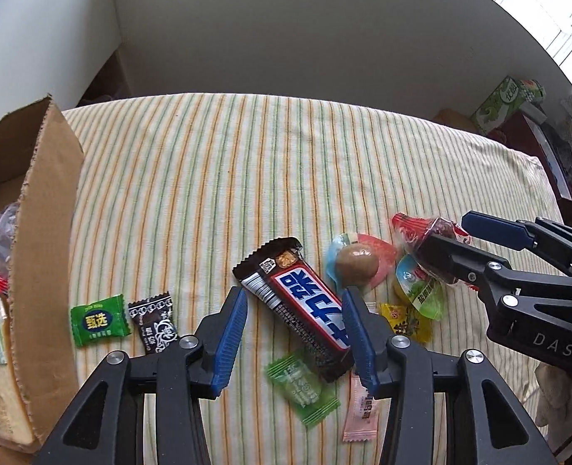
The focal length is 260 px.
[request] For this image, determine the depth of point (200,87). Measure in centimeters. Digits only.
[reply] 58.3
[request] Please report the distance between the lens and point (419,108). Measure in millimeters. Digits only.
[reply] 663
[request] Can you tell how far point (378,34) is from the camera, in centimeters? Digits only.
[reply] 44.5
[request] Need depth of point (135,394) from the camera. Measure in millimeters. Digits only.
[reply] 62
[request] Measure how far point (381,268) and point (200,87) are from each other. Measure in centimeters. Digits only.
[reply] 66.3
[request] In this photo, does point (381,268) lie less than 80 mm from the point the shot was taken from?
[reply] No
